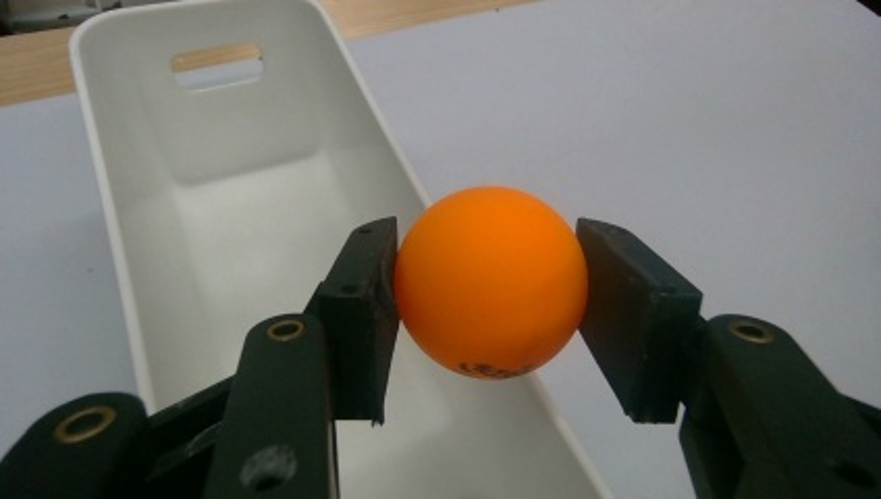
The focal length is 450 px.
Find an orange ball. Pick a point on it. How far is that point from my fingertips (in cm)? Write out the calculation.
Where the fingertips would meet: at (480, 257), depth ≈ 11.2 cm
Orange ball: at (491, 269), depth ≈ 8.1 cm
Ahead = object depth - fingertip depth = 8.1 - 11.2 = -3.1 cm
Right of the fingertips ≈ -0.1 cm
Down from the fingertips ≈ 0.2 cm
Distance = sqrt(ahead^2 + right^2 + down^2) = sqrt((-3.1)^2 + (-0.1)^2 + 0.2^2) = 3.1 cm
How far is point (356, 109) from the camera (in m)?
0.194
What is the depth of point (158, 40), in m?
0.199
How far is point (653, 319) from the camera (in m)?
0.073
